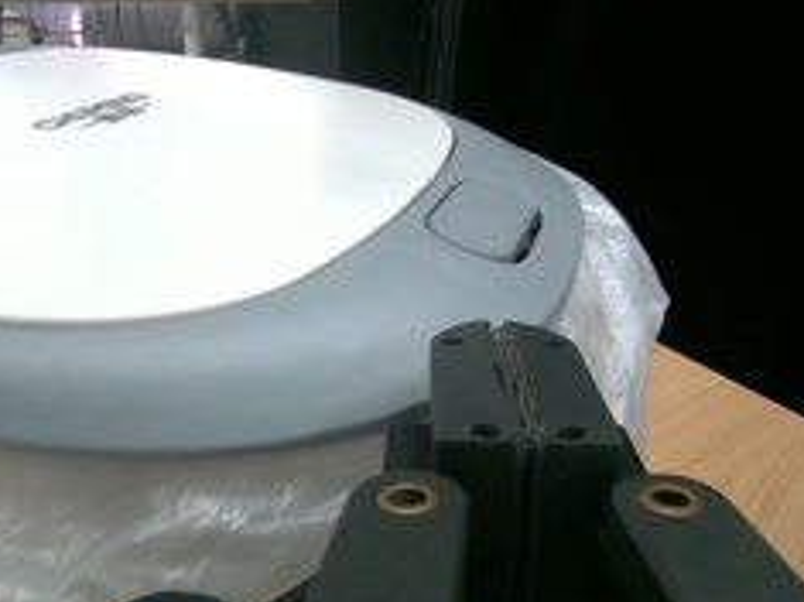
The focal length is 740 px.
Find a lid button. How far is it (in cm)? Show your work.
Pixel: (487, 220)
Opposite edges: (442, 202), (531, 237)
Apparent size = √((531 − 442)² + (237 − 202)²) = 96 px
Physical size ≈ 2.0 cm
Depth = focal length × physical size / apparent size = 740 × 2.0 / 96 = 15.4 cm
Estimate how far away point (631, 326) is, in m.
0.180
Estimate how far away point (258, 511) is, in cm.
9.1
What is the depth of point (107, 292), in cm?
10.8
